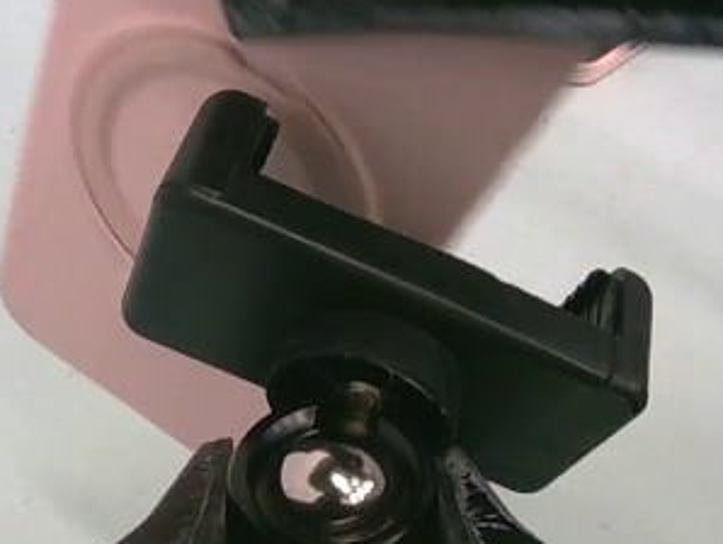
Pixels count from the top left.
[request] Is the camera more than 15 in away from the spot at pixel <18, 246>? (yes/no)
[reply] no
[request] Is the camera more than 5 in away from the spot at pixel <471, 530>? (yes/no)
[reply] no
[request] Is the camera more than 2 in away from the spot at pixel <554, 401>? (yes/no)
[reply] yes
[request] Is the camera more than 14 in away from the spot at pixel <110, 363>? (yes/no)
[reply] no
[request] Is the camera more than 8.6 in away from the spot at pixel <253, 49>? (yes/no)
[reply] no
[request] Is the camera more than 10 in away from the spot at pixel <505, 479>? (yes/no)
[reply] no
